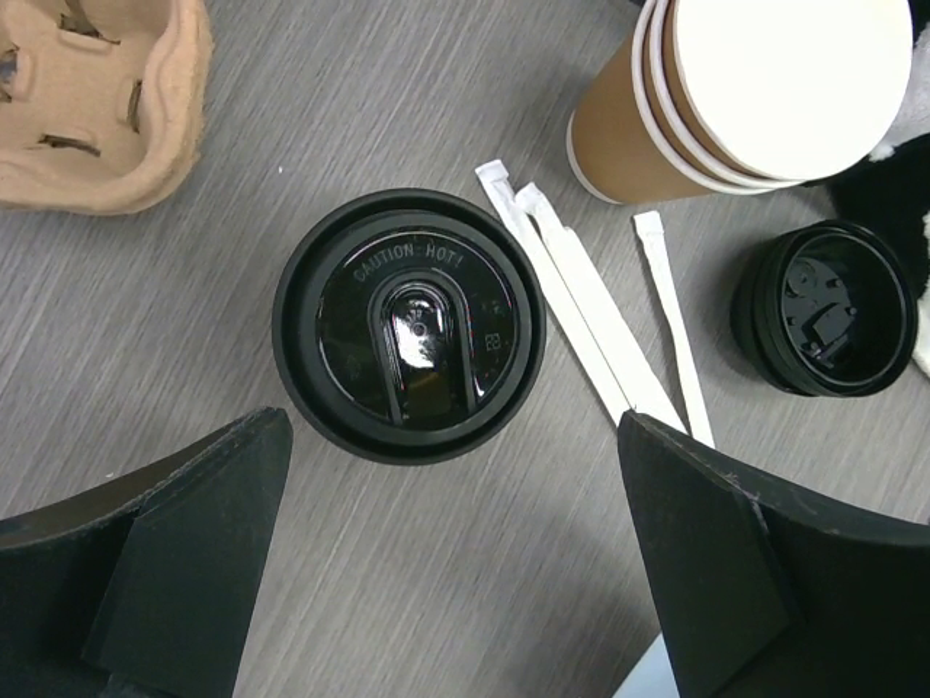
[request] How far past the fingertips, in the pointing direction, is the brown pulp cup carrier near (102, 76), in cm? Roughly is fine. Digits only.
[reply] 15
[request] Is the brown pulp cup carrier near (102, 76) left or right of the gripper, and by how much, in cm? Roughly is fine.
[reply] left by 14
